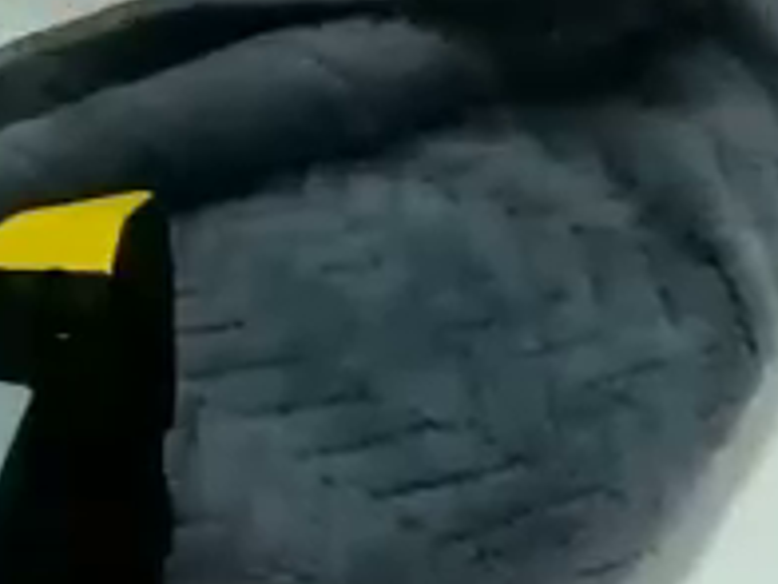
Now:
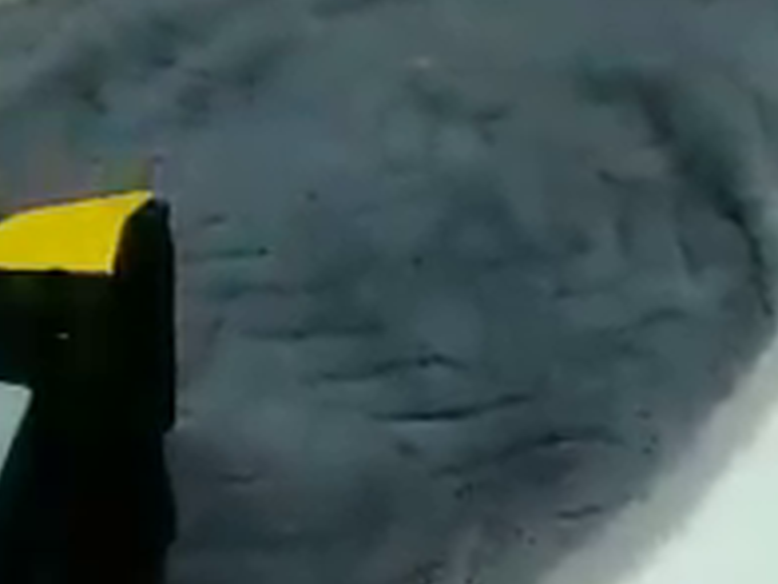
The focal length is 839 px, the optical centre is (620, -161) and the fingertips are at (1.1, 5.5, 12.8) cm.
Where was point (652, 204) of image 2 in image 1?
[624, 254]
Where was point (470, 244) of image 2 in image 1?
[446, 303]
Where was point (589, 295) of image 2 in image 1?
[573, 349]
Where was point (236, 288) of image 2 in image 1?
[216, 365]
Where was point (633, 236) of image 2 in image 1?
[608, 287]
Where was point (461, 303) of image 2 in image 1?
[446, 364]
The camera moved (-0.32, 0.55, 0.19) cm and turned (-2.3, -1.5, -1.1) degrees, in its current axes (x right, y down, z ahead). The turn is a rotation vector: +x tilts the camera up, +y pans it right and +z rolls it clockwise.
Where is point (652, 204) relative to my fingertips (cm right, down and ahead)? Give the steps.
In image 1: (624, 254)
Lens distortion: too large to triangulate
Depth ≈ 19.9 cm
Right of the camera ≈ 0.8 cm
Down from the camera ≈ 9.3 cm
Offset = (right, down, depth) - fingertips = (0.8, 9.3, 19.9) - (1.1, 5.5, 12.8) = (-0.3, 3.8, 7.1) cm
Between the fingers? no
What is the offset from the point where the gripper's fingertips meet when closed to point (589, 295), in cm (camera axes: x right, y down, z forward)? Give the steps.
In image 1: (573, 349)
Lens distortion: too large to triangulate
Depth ≈ 16.9 cm
Right of the camera ≈ -0.7 cm
Down from the camera ≈ 10.3 cm
Offset = (right, down, depth) - fingertips = (-0.7, 10.3, 16.9) - (1.1, 5.5, 12.8) = (-1.8, 4.8, 4.1) cm
Between the fingers? no
